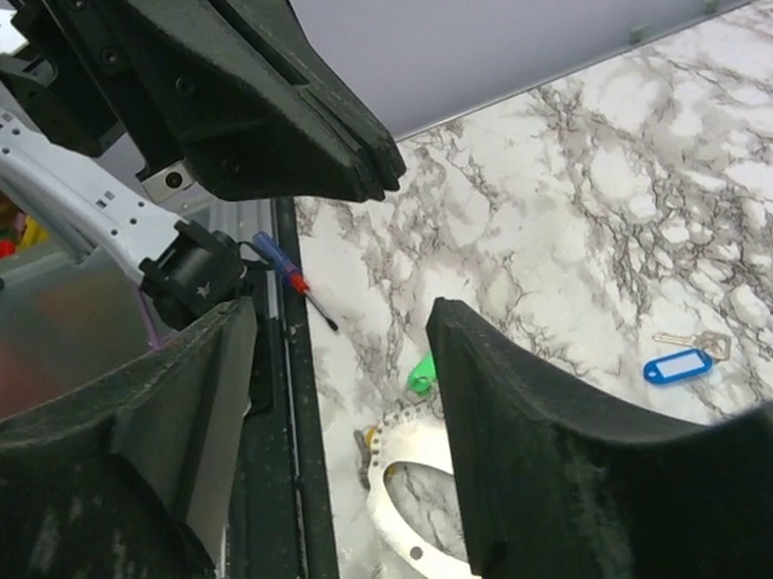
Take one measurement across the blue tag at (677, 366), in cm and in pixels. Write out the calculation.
True span: about 4.9 cm
Edges: (645, 376), (709, 357)
Apparent span = sqrt((709 - 645)^2 + (376 - 357)^2) = 67 px
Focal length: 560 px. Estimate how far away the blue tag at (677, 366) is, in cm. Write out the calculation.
Distance = focal length * true span / apparent span = 560 * 4.9 / 67 = 41.0 cm
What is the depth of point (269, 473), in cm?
48.7
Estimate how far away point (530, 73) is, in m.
0.776
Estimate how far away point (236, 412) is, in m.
0.132
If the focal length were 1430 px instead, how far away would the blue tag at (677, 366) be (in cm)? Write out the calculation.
Distance = focal length * true span / apparent span = 1430 * 4.9 / 67 = 104.6 cm
